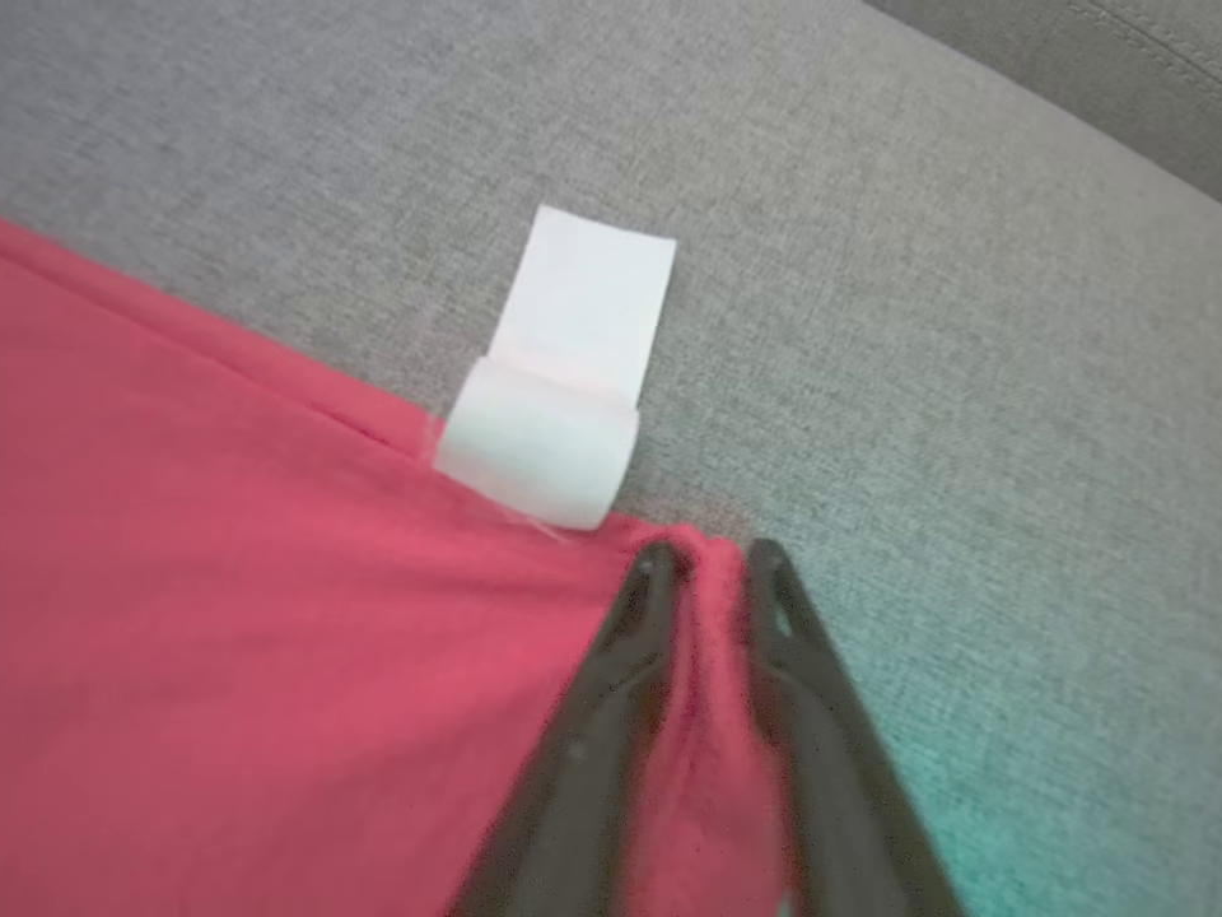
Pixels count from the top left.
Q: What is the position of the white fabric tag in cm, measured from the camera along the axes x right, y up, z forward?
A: (-2.3, 1.0, 8.9)
